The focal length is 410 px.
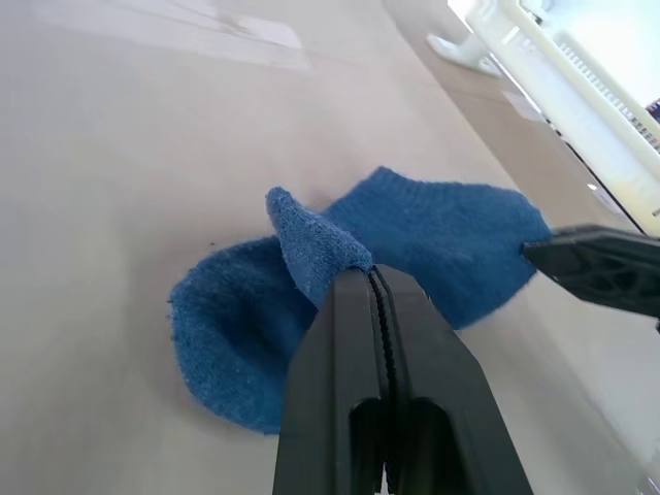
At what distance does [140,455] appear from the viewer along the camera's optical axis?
10.9 centimetres

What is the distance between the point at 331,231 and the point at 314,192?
0.108 m

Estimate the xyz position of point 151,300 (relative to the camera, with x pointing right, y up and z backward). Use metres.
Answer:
(-0.058, -0.017, -0.129)

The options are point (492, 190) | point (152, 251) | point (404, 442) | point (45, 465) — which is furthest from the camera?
point (492, 190)

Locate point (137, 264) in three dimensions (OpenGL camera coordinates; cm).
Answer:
(-6.6, -0.6, -13.5)

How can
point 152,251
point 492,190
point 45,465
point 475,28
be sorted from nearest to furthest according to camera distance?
point 45,465, point 152,251, point 492,190, point 475,28

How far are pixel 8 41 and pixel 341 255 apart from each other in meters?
0.172

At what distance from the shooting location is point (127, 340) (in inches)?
4.76

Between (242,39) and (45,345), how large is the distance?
8.91 inches

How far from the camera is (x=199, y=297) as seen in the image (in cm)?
12.6

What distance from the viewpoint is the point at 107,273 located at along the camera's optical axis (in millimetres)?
129

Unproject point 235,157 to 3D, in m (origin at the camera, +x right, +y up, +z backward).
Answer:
(-0.047, 0.044, -0.196)

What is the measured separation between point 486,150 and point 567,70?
0.103 m

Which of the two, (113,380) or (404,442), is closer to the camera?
(404,442)

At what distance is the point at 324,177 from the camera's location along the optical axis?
0.732 feet

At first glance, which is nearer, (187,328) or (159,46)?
(187,328)

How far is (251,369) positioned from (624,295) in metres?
0.149

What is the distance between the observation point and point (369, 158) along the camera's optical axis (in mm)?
263

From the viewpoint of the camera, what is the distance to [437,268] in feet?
0.571

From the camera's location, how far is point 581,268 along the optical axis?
0.167 metres

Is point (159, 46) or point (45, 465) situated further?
point (159, 46)

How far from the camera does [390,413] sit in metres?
0.061

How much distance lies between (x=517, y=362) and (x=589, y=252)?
0.089 metres
